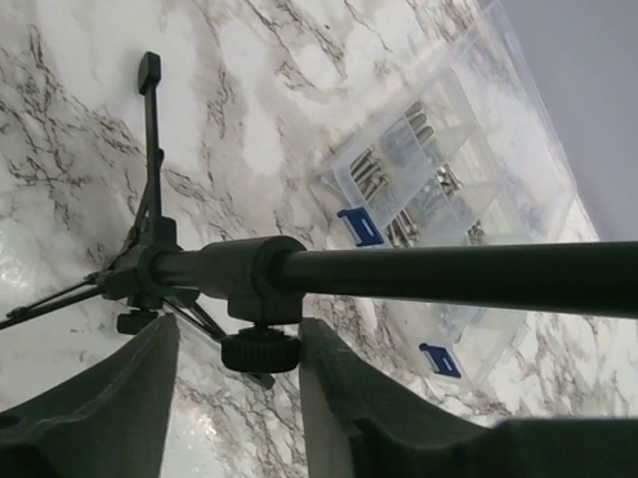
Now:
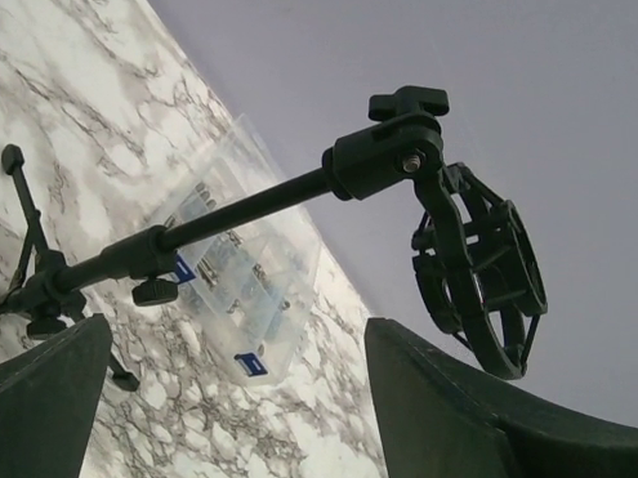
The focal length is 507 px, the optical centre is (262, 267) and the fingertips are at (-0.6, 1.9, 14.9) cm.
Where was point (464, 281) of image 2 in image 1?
out of view
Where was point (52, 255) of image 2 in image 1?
[163, 224]
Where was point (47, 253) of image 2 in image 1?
[159, 219]
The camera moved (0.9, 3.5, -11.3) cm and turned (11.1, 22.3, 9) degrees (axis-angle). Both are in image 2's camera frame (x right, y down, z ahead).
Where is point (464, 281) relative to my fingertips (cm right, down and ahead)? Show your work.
In image 1: out of view, so can't triangulate
Estimated depth ≈ 19.0 cm
Right of the camera = (x - centre x) × depth / focal length = (464 - 262) × 19.0 / 507 = 7.6 cm
Down from the camera = (y - centre y) × depth / focal length = (281 - 267) × 19.0 / 507 = 0.5 cm
From the fingertips = (right, down, depth) - fingertips = (7.6, 0.5, 19.0) - (-0.6, 1.9, 14.9) = (8.2, -1.4, 4.1) cm
If I closed now, would that point be between the fingertips? no
